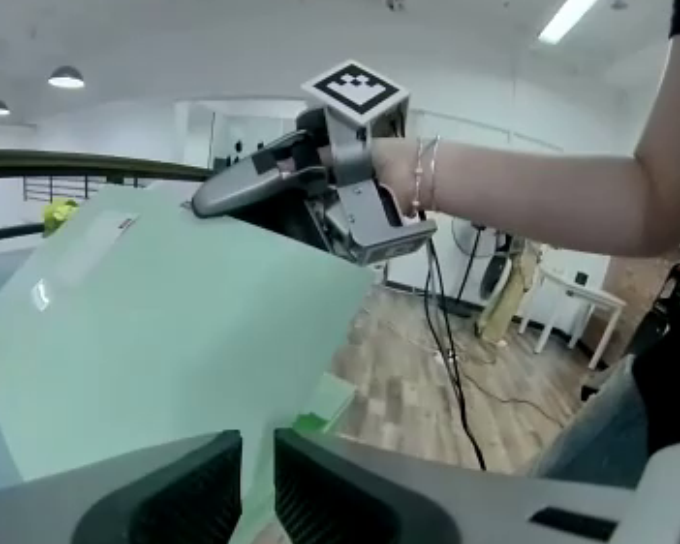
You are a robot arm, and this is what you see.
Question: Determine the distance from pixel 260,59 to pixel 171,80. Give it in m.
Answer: About 1.32 m

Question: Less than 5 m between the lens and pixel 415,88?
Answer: Yes

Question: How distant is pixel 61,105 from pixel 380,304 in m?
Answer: About 5.91 m

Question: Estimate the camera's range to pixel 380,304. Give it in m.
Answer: About 3.17 m

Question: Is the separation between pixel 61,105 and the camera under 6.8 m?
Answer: Yes

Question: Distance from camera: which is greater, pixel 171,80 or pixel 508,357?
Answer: Pixel 171,80

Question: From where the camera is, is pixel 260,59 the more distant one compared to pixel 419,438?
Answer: Yes

